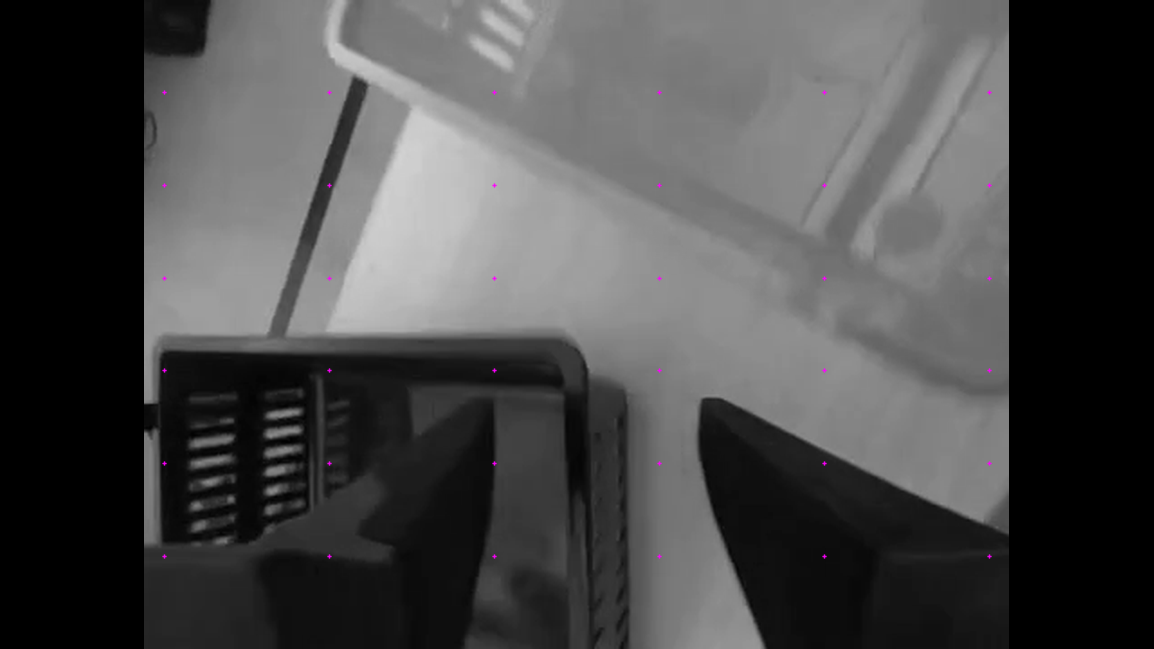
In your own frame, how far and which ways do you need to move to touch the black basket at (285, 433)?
Left: 12.5 cm, down: 7.6 cm and forward: 13.1 cm.

